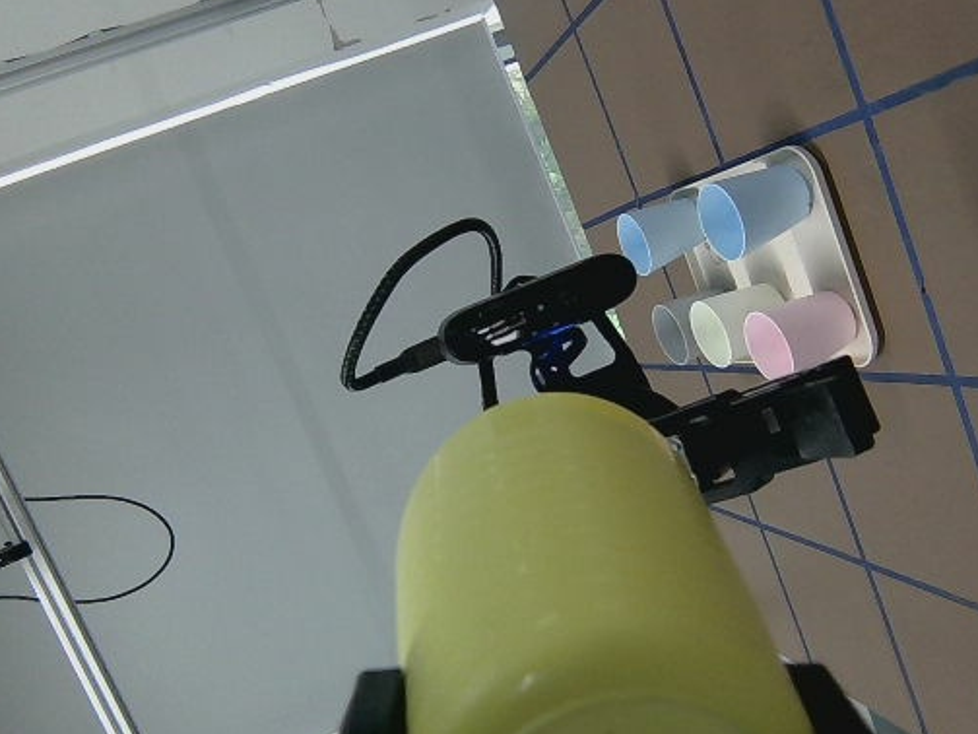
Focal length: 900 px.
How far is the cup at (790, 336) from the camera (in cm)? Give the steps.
Physical span ≈ 10.0 cm
Edges: (750, 349), (854, 318)
Span in pixels = √((854 - 750)² + (349 - 318)²) = 109 px
Distance = focal length × physical span / span in pixels = 900 × 10.0 / 109 = 82.6 cm
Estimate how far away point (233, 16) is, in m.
1.39
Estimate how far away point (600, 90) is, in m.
1.15
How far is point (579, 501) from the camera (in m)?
0.15
